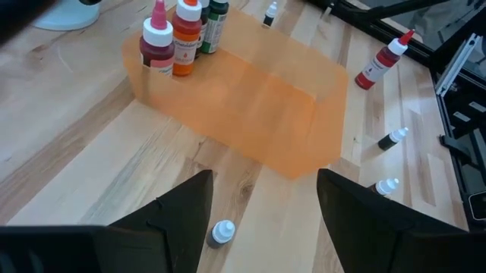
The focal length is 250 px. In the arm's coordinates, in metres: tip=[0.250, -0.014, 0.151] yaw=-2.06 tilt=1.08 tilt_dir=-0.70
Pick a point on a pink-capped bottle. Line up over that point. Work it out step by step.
Pink-capped bottle: pixel (157, 46)
Going straight down, the gripper lands at: (195, 261)
Offset right in the picture ≈ -0.079 m
Offset up in the picture ≈ 0.167 m
Picture right, in the arm's axes = (cos(yaw), sin(yaw)) = (cos(-2.06), sin(-2.06)) = (-0.470, -0.883)
Picture up, in the arm's axes = (-sin(yaw), cos(yaw)) = (0.883, -0.470)
Move = offset right × picture right + offset up × picture up = -0.079 × (-0.470, -0.883) + 0.167 × (0.883, -0.470) = (0.185, -0.009) m
New position = tip + move = (0.250, -0.014) + (0.185, -0.009) = (0.435, -0.023) m
Length of the move = √(0.185² + (-0.009)²) = 0.185 m
Lined up before moving (within 0.02 m)? 0.185 ≥ 0.02, so no
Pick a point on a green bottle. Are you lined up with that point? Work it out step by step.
Green bottle: pixel (206, 48)
Going straight down, the gripper lands at: (195, 261)
Offset right in the picture ≈ -0.026 m (measured in the arm's xy plane; from this camera angle, the point appears right of the landing spot)
Offset up in the picture ≈ 0.290 m
Picture right, in the arm's axes = (cos(yaw), sin(yaw)) = (cos(-2.06), sin(-2.06)) = (-0.470, -0.883)
Picture up, in the arm's axes = (-sin(yaw), cos(yaw)) = (0.883, -0.470)
Move = offset right × picture right + offset up × picture up = -0.026 × (-0.470, -0.883) + 0.290 × (0.883, -0.470) = (0.268, -0.113) m
New position = tip + move = (0.250, -0.014) + (0.268, -0.113) = (0.518, -0.127) m
Length of the move = √(0.268² + (-0.113)²) = 0.291 m
Lined up (within 0.02 m)? 0.291 ≥ 0.02, so no
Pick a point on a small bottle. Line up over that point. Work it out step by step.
Small bottle: pixel (387, 57)
Going straight down, the gripper lands at: (195, 261)
Offset right in the picture ≈ 0.273 m
Offset up in the picture ≈ 0.326 m
Picture right, in the arm's axes = (cos(yaw), sin(yaw)) = (cos(-2.06), sin(-2.06)) = (-0.470, -0.883)
Picture up, in the arm's axes = (-sin(yaw), cos(yaw)) = (0.883, -0.470)
Move = offset right × picture right + offset up × picture up = 0.273 × (-0.470, -0.883) + 0.326 × (0.883, -0.470) = (0.160, -0.394) m
New position = tip + move = (0.250, -0.014) + (0.160, -0.394) = (0.410, -0.408) m
Length of the move = √(0.160² + (-0.394)²) = 0.425 m
Lined up before moving (within 0.02 m)? 0.425 ≥ 0.02, so no
